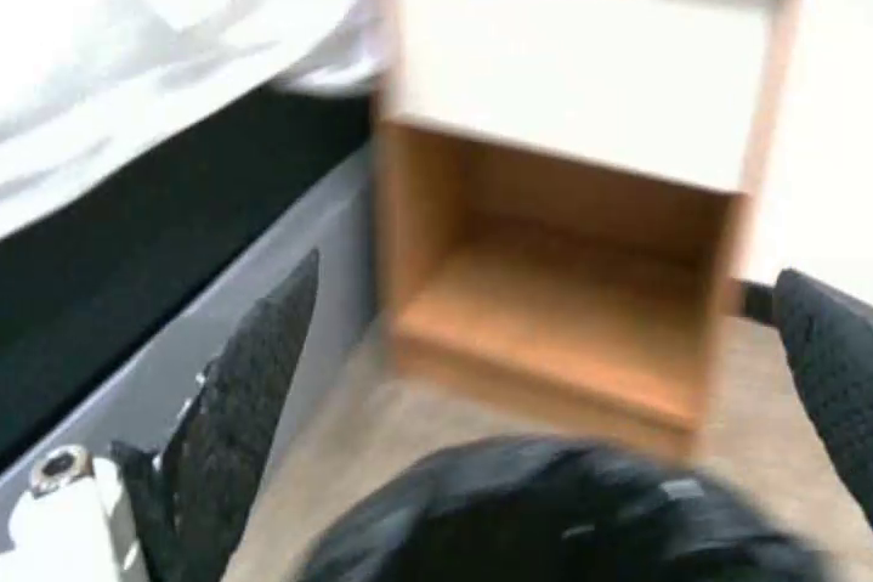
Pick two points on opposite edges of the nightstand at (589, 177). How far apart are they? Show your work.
True size ≈ 39.4 cm
Opposite edges: (378, 151), (752, 198)
Apparent size = √((752 − 378)² + (198 − 151)²) = 377 px
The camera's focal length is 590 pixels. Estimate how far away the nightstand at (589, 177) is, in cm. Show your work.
Distance from the camera = focal length × true size / apparent size = 590 × 39.4 / 377 = 61.7 cm
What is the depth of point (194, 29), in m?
0.418
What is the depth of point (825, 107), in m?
0.801
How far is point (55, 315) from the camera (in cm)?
40.8
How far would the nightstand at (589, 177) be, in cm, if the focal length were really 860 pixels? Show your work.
Distance from the camera = focal length × true size / apparent size = 860 × 39.4 / 377 = 89.9 cm
